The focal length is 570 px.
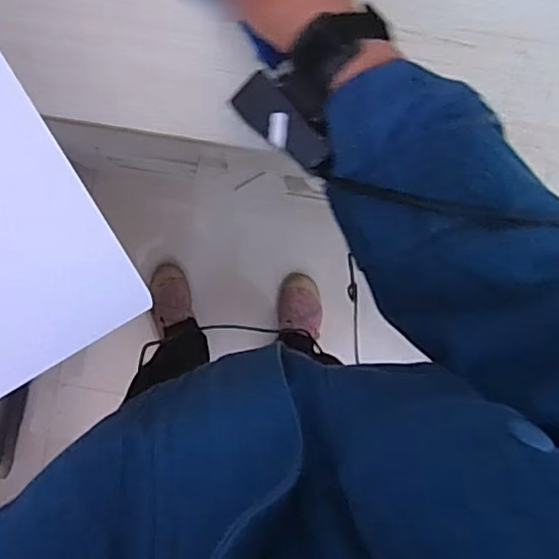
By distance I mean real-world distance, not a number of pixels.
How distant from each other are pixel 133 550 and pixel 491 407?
0.137m

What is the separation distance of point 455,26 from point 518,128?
8.5 cm

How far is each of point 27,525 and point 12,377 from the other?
0.099m

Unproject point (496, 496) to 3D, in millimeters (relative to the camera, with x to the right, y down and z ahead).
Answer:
(57, 57, 190)

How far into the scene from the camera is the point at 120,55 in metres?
0.404

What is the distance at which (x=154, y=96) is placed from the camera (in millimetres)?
415

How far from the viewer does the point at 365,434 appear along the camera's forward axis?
230 millimetres

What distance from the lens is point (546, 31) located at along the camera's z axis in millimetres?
430

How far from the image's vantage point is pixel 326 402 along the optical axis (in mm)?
261

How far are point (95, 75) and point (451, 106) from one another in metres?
0.252

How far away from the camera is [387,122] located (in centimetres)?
29.6

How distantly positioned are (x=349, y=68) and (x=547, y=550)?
0.223 metres

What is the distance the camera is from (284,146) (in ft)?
1.115

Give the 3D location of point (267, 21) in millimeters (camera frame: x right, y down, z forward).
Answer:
(-8, -161, 339)

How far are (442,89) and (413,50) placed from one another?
13.1 centimetres

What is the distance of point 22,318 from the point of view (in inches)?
12.08

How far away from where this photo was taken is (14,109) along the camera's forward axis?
27.3cm

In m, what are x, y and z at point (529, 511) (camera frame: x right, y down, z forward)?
(0.063, 0.059, 0.185)
